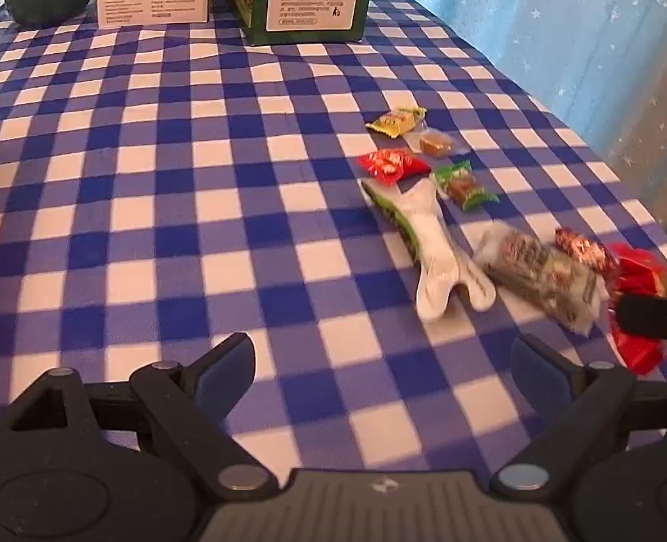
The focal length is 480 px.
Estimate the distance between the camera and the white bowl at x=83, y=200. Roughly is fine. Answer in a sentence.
I can't find the white bowl in this picture.

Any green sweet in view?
yes

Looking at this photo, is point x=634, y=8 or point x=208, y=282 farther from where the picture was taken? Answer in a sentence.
The farther one is point x=634, y=8.

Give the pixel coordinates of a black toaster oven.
This image doesn't seem to have a black toaster oven in it.

